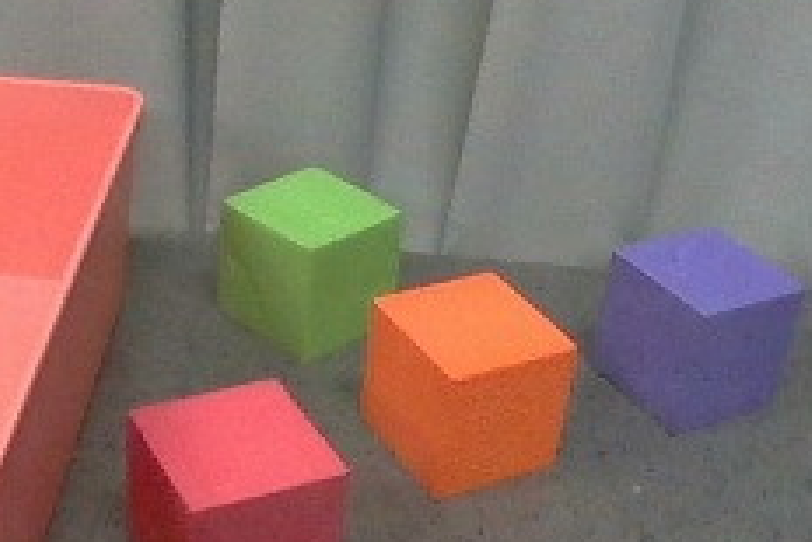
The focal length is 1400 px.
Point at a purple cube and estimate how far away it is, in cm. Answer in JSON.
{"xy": [698, 312], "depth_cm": 57.7}
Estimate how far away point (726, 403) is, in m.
0.61
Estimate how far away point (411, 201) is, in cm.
72.5
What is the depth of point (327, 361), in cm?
64.3
